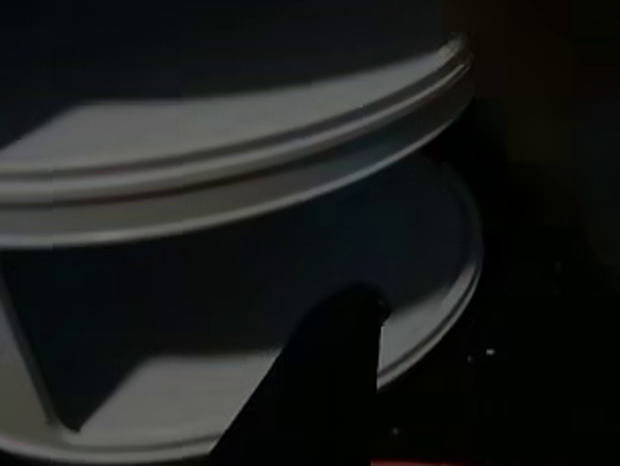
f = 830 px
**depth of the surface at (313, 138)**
About 0.232 metres

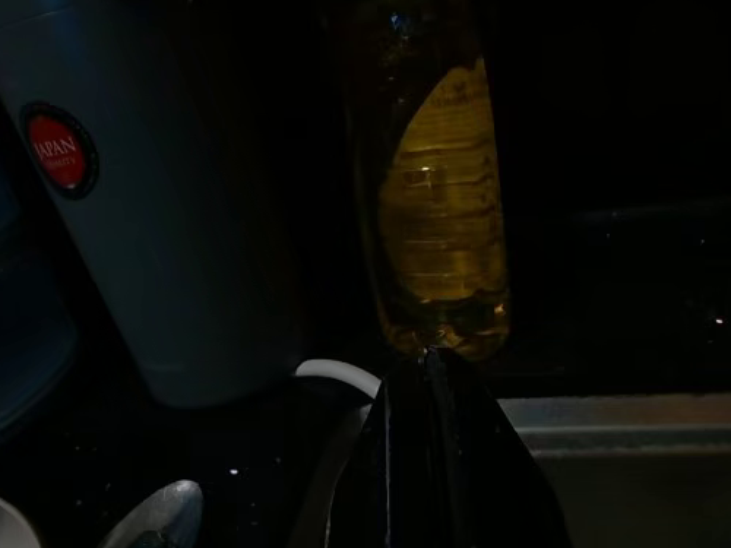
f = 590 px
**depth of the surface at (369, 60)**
About 0.289 metres

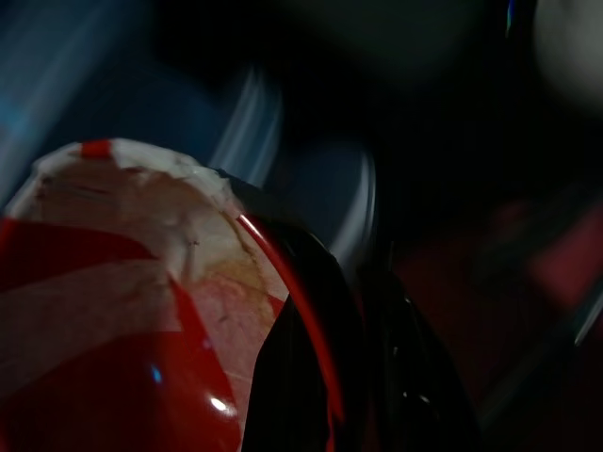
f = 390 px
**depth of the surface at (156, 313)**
About 0.148 metres

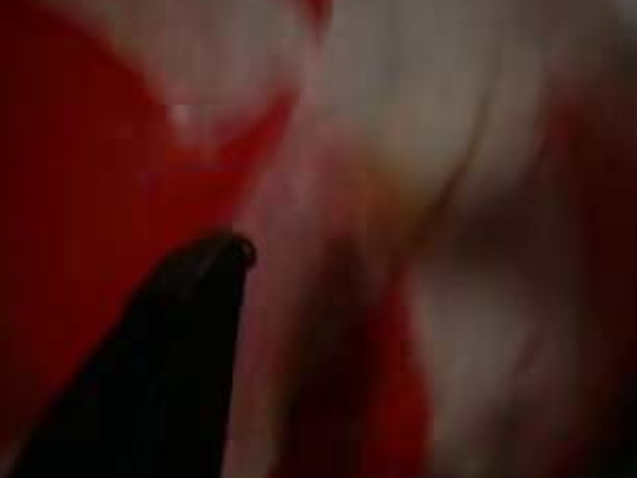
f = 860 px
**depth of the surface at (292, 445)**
About 0.180 metres

